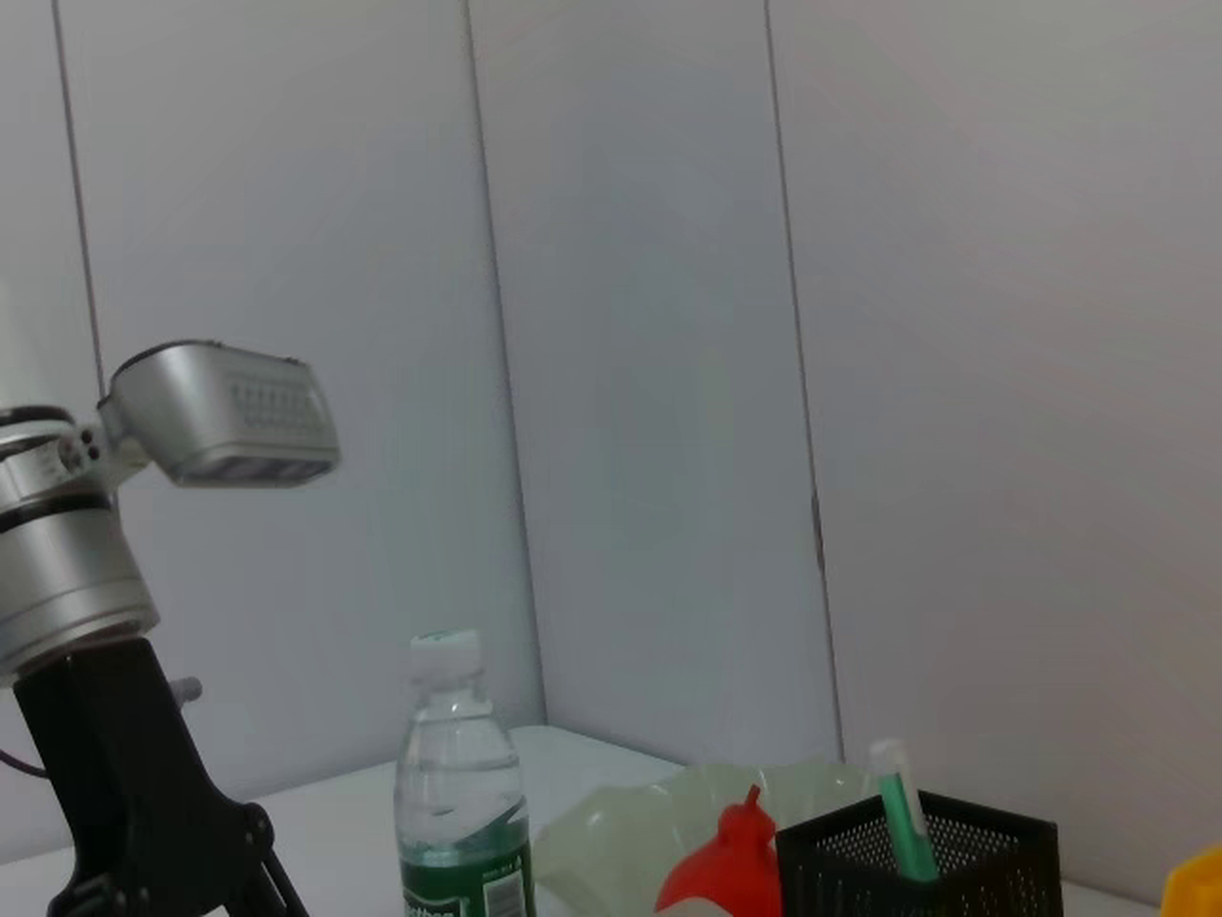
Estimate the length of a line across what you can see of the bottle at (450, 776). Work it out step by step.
True size: about 5.3 cm
Edge pixels: (398, 781), (518, 771)
Apparent size = sqrt((518 - 398)^2 + (781 - 771)^2) = 120 px
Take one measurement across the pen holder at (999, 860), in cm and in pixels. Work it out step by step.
True size: about 9.6 cm
Edge pixels: (779, 854), (1058, 854)
Apparent size = 1058 - 779 = 279 px
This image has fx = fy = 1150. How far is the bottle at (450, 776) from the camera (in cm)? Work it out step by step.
Distance = focal length * true size / apparent size = 1150 * 5.3 / 120 = 50.8 cm
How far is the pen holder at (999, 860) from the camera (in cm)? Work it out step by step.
Distance = focal length * true size / apparent size = 1150 * 9.6 / 279 = 39.6 cm
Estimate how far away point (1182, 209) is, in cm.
52.8
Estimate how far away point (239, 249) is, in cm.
93.9
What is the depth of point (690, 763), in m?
0.895
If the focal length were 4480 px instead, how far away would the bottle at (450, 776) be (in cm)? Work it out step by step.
Distance = focal length * true size / apparent size = 4480 * 5.3 / 120 = 197.9 cm
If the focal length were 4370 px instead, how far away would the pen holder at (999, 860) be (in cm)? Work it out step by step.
Distance = focal length * true size / apparent size = 4370 * 9.6 / 279 = 150.4 cm
